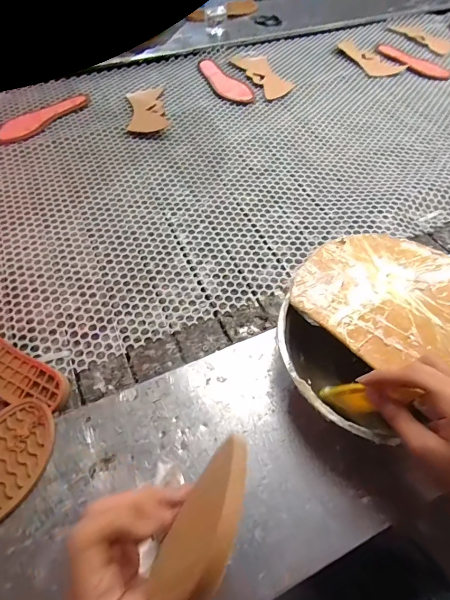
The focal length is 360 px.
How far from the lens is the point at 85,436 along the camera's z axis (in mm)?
383

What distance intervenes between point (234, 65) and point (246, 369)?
867 mm

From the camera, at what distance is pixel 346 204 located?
2.078ft

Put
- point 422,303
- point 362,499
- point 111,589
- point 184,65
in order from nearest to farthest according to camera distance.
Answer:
point 111,589 → point 362,499 → point 422,303 → point 184,65

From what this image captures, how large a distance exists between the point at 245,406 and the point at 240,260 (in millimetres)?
243

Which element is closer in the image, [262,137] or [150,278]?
[150,278]

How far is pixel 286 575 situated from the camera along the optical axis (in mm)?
313

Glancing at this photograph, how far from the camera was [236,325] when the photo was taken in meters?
0.50

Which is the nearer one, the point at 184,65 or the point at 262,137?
the point at 262,137

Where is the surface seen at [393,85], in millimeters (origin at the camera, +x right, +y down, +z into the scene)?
(423, -537, 898)

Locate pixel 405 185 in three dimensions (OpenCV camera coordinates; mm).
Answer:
(335, -213, 664)

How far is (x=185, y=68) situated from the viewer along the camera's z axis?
3.025 ft

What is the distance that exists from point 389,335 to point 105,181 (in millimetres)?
560

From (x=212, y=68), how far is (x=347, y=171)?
484mm

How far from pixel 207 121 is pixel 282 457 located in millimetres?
708

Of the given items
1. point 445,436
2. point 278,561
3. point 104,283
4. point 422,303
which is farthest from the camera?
point 104,283

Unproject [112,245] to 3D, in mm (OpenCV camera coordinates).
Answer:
(-184, -89, 585)

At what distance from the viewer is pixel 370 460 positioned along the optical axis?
0.37 meters

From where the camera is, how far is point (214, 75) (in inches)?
35.20

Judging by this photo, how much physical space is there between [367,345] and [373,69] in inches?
35.15

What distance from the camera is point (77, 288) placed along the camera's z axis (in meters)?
0.53

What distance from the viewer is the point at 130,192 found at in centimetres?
65.7

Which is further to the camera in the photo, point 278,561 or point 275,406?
point 275,406
